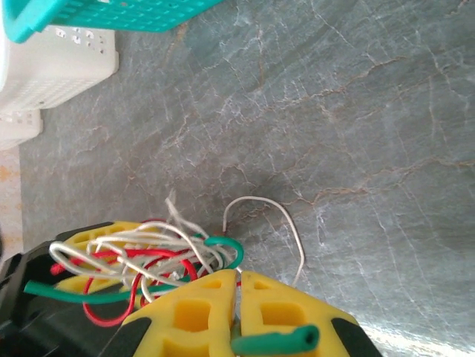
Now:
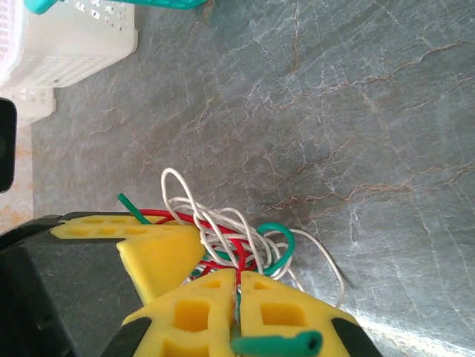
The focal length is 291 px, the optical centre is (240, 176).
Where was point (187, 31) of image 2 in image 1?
[164, 52]
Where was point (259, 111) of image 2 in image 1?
[231, 125]
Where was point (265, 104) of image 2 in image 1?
[236, 118]
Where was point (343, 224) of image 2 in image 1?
[310, 227]
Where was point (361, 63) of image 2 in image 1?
[317, 78]
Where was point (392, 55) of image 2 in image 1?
[343, 70]
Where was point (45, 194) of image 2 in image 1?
[34, 214]
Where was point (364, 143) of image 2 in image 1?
[324, 150]
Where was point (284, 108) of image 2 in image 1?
[253, 121]
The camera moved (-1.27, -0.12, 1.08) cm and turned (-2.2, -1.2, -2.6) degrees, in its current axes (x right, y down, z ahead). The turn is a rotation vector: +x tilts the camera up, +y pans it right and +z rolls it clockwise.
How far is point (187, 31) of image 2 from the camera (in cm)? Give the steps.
In image 1: (164, 52)
Lens distortion: small
Corrected for the turn = (164, 52) rotated by (2.2, 1.2, 2.6) degrees = (175, 36)
Disparity in x = 175 − 187 = -12 px
Pixels from centre = 175 − 240 = -65 px
Depth = (focal length × move right − pixels from centre × move ahead) / disparity = (291 × (-1.27) − (-65) × 1.08) / (-12) = (-369.57 − (-70.2)) / (-12) = -299.37 / (-12) = 24.9 cm
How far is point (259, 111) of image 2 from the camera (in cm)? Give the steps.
In image 1: (231, 125)
Lens distortion: small
Corrected for the turn = (231, 125) rotated by (2.2, 1.2, 2.6) degrees = (240, 113)
Disparity in x = 240 − 259 = -19 px
Pixels from centre = 240 − 240 = 0 px
Depth = (focal length × move right − pixels from centre × move ahead) / disparity = (291 × (-1.27) − 0 × 1.08) / (-19) = (-369.57 − 0) / (-19) = -369.57 / (-19) = 19.5 cm
